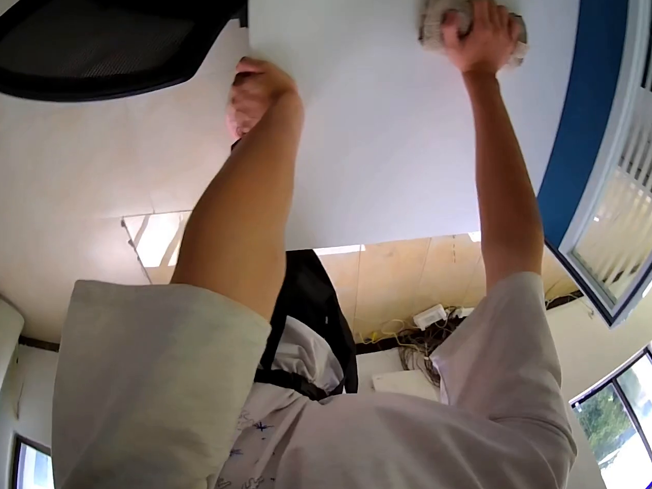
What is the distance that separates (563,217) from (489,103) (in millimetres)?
360

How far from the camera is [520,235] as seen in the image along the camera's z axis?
31.4cm

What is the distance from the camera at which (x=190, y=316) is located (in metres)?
0.160

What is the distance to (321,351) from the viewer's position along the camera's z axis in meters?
0.576

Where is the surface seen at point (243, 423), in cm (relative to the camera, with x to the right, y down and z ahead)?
(-7.8, 16.7, 25.4)

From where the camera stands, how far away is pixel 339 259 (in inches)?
70.01

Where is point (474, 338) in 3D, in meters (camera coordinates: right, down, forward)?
(0.157, 0.104, 0.305)

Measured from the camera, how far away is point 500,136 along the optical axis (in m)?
0.353

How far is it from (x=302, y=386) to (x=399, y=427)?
293 mm

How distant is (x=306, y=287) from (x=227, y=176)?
515 mm

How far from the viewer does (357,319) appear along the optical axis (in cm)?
217.3

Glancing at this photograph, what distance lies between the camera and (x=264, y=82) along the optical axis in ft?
1.252

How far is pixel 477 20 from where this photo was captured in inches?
12.86

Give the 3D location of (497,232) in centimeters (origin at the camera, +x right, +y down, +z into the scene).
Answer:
(19.8, -1.1, 32.9)

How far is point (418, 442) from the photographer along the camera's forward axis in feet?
0.682
